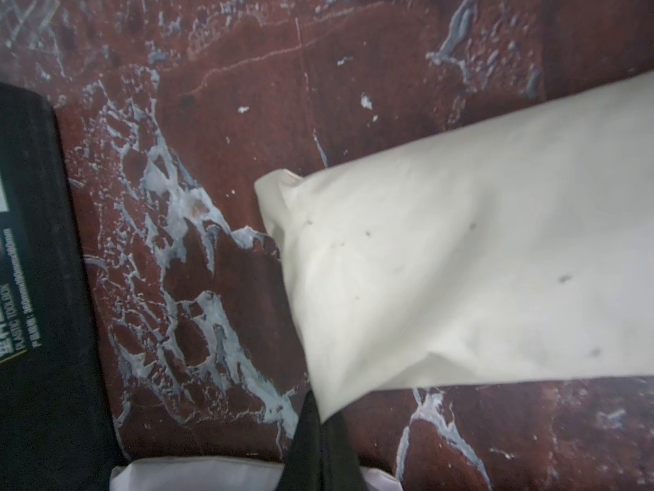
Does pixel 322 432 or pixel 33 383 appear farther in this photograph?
pixel 33 383

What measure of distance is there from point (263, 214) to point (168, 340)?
9.1cm

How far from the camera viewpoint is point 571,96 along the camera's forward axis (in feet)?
0.276

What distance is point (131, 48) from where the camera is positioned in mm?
122

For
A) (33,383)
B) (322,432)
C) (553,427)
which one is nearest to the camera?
(322,432)

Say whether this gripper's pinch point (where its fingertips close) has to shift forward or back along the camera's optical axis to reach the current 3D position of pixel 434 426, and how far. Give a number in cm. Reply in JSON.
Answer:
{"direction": "forward", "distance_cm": 2.2}

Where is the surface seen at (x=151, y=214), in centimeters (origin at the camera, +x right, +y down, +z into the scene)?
(-8.9, -1.5, 13.6)

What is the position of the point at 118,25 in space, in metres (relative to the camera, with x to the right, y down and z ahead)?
(-0.095, -0.093, 0.121)

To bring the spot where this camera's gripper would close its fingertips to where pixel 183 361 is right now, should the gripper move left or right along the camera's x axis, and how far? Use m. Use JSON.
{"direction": "left", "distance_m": 0.077}

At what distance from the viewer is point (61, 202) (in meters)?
0.138

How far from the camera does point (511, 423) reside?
0.358 ft

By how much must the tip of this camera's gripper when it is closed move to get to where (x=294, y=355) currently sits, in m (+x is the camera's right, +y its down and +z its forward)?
(-0.013, -0.001, 0.034)

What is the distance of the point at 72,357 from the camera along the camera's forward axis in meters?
0.145

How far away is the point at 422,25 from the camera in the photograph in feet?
0.303

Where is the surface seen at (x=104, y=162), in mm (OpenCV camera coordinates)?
(-115, -40, 138)

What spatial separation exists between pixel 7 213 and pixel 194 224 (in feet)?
0.263

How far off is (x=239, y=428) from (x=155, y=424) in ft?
0.200

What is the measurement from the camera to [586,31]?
0.082m

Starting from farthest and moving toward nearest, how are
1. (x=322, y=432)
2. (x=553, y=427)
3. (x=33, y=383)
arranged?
(x=33, y=383) → (x=553, y=427) → (x=322, y=432)

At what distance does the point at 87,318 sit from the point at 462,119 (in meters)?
0.208

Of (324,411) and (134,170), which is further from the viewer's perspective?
(134,170)

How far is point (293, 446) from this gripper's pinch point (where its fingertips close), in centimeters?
2.7

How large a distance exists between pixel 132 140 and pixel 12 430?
13.6 centimetres

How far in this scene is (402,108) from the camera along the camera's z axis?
0.323 ft

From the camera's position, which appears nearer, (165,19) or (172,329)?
(165,19)

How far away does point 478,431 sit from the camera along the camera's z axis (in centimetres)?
11.3

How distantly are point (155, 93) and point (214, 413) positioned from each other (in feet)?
0.508
